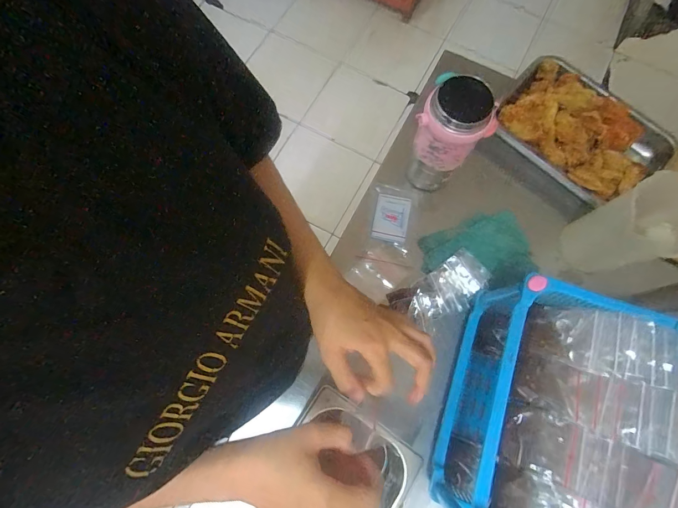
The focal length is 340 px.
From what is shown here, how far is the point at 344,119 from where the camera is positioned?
1.68m

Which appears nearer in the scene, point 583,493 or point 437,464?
point 583,493

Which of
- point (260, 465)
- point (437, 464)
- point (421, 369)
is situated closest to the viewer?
point (260, 465)

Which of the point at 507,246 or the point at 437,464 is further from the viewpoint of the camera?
the point at 507,246

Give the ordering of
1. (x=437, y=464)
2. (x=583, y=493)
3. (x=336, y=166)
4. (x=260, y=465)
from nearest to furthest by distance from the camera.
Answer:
(x=260, y=465)
(x=583, y=493)
(x=437, y=464)
(x=336, y=166)

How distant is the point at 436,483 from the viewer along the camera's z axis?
48.7 centimetres

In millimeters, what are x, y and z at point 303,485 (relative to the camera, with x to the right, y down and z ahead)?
(-28, 184, 273)

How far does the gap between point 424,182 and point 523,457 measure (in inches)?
17.00

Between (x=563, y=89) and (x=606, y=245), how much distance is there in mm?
320

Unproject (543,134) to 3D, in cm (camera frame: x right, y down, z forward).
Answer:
(37.8, -22.2, 63.9)

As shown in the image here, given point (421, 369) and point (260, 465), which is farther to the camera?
point (421, 369)

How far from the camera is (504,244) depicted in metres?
0.61

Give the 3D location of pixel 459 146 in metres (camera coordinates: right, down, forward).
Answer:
(0.171, -0.152, 0.489)

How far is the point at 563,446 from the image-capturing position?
387 millimetres

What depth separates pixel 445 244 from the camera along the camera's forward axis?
0.62 metres

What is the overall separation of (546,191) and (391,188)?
311 mm

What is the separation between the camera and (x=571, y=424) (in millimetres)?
393

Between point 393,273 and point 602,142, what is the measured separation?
47.3cm

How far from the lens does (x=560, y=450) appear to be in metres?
0.39

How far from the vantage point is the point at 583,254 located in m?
0.67

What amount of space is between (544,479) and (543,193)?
503 millimetres

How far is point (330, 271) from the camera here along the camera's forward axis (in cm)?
36.5

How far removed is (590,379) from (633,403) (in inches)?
1.77
